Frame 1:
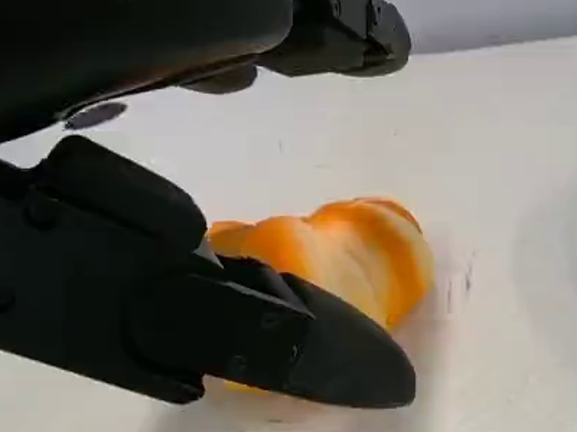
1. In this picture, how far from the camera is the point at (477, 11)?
45.3 cm
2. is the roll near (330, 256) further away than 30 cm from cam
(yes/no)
No
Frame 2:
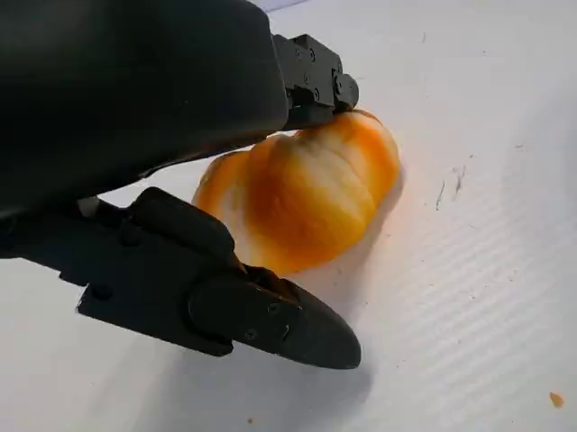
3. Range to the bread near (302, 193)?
13.6 cm
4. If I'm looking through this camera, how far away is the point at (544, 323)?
11.4 cm
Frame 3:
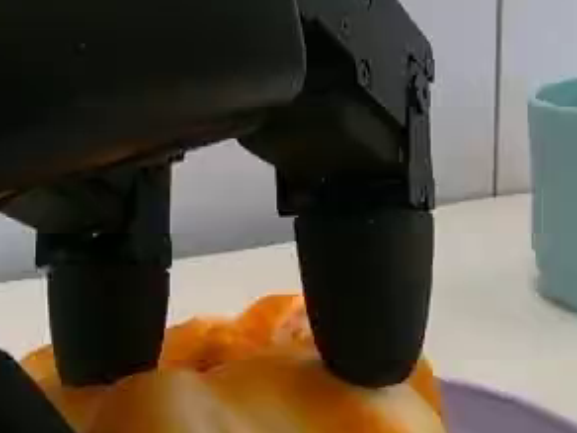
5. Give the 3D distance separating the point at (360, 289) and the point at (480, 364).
19.4 cm
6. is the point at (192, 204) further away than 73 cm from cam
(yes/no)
No
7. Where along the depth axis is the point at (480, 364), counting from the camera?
31.5 cm
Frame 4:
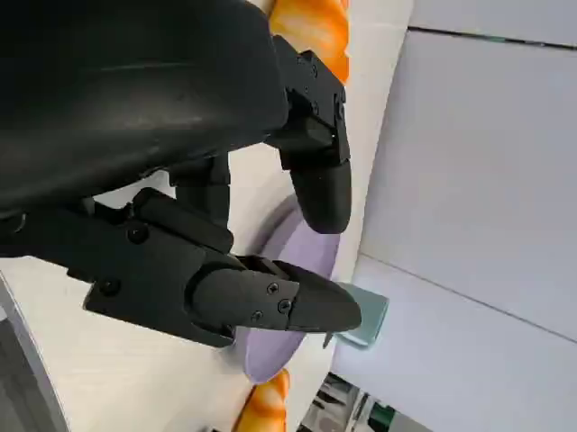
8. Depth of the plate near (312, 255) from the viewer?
41.6 cm
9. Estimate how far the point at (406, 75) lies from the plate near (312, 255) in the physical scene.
31.1 cm
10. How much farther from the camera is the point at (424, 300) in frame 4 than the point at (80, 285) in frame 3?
50.2 cm
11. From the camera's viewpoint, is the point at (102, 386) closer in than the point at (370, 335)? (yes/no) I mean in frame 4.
Yes
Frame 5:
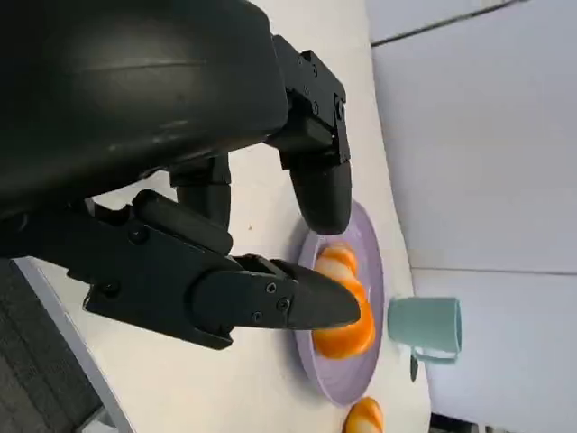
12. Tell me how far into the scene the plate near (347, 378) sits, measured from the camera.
36.7 cm
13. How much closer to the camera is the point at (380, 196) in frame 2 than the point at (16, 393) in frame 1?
8.1 cm
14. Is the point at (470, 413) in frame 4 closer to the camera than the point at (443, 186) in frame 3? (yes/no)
No
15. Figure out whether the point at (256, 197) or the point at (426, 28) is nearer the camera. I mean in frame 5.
The point at (256, 197)
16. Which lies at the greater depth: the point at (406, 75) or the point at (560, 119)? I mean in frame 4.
The point at (406, 75)
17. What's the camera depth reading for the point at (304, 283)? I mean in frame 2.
16.0 cm
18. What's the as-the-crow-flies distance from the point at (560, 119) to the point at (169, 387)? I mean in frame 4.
52.7 cm
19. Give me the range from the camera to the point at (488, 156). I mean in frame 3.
48.7 cm
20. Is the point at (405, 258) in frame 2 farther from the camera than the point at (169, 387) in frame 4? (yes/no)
No
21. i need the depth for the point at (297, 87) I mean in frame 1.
45.6 cm
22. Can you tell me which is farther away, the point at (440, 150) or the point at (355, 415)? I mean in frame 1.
The point at (440, 150)
